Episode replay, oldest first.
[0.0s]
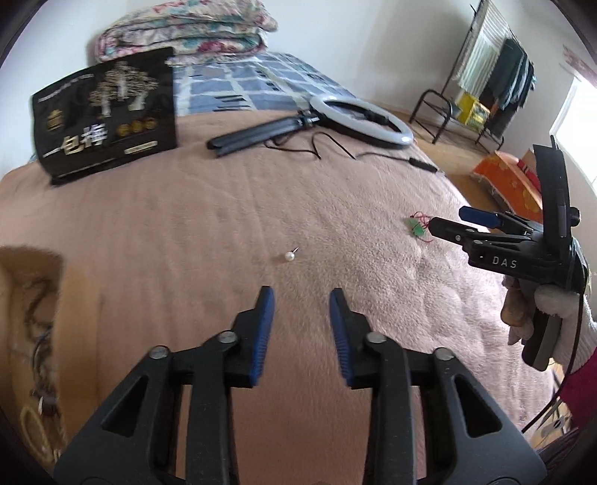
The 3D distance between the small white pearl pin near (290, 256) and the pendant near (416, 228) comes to 17.9 cm.
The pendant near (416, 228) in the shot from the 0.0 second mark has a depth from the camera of 27.7 cm.
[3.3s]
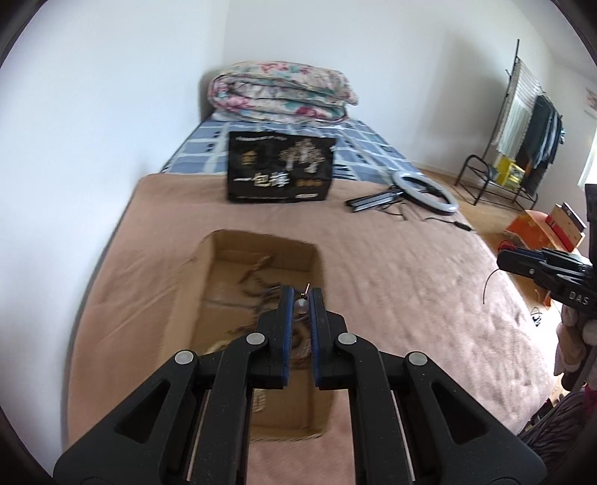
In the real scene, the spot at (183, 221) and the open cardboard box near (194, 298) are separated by 19.7 cm, point to point.
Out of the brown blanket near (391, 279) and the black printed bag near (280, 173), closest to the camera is the brown blanket.
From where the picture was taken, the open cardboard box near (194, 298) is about 27.3 cm away.
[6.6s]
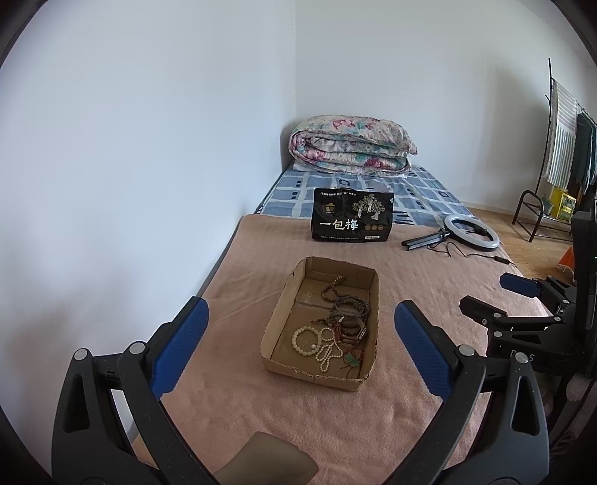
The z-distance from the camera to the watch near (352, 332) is 40.0 cm.
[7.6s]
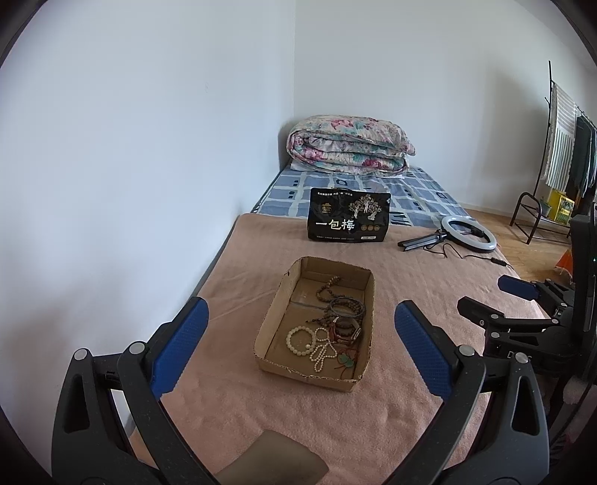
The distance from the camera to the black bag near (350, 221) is 64.0 cm.
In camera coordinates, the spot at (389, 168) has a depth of 123.3 cm.
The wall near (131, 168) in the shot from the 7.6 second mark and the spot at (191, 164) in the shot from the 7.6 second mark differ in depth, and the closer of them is the wall near (131, 168) in the shot from the 7.6 second mark.
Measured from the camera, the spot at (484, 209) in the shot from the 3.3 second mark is 157.1 cm away.
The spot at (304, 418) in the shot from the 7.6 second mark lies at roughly 26.6 cm from the camera.
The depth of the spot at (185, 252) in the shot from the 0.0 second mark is 19.3 cm.
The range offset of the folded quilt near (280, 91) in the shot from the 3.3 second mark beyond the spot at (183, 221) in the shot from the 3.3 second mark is 53.2 cm.
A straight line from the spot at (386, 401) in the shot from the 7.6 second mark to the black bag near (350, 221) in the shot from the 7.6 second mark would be 47.4 cm long.
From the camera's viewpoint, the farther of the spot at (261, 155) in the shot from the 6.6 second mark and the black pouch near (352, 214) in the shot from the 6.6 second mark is the spot at (261, 155) in the shot from the 6.6 second mark.
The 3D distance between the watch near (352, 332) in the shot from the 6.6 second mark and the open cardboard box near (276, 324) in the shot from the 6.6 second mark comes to 14.4 cm.
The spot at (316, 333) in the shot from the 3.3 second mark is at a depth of 8.3 cm.
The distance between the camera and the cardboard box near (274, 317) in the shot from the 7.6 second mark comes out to 39.8 cm.
